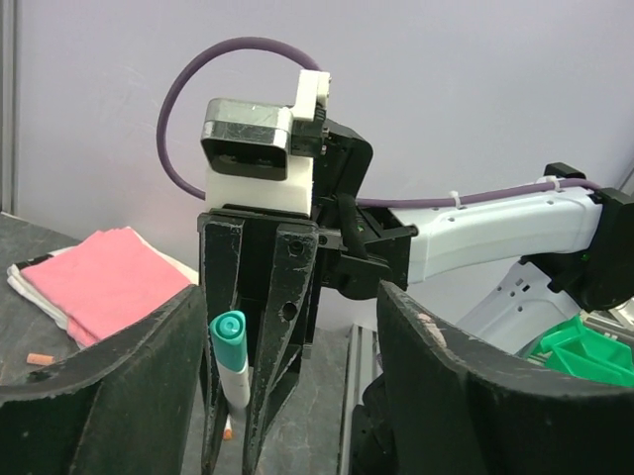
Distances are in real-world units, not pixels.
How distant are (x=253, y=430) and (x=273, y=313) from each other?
0.056m

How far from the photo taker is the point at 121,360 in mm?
80

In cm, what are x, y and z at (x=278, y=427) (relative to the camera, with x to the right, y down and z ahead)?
(-5.2, 25.6, 57.0)

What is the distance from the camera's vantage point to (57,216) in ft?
2.683

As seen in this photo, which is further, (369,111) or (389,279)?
(369,111)

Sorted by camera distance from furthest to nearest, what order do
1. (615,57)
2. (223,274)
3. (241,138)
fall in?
(615,57) → (223,274) → (241,138)

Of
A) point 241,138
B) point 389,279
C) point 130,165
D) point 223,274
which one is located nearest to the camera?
point 241,138

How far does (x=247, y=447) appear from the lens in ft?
0.642

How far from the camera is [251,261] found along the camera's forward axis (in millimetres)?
235

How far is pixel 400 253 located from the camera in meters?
0.342

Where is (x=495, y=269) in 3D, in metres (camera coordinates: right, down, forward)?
(0.310, 0.056, 0.758)

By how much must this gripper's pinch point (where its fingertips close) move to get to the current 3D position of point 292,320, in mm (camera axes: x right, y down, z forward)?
(-3, 23, 71)

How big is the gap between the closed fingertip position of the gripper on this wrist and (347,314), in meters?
0.694

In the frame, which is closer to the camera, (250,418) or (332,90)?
(250,418)

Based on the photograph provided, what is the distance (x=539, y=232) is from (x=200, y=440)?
44.5 centimetres

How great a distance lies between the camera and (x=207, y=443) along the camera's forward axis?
0.635 feet

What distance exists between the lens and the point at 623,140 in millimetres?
658

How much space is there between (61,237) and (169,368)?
0.812 metres

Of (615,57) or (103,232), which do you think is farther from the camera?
(103,232)

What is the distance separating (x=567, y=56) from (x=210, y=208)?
615mm

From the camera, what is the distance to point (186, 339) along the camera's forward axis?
0.362ft

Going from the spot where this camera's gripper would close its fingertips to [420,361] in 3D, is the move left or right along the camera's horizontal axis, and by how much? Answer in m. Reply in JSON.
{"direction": "right", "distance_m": 0.031}

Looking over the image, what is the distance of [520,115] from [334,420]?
530 millimetres

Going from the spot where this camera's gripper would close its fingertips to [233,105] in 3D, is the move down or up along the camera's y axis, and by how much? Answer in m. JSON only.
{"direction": "up", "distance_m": 0.082}

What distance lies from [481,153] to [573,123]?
0.133 meters

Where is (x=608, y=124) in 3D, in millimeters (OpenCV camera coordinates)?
(432, -168, 652)

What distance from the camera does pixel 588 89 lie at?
2.085 ft
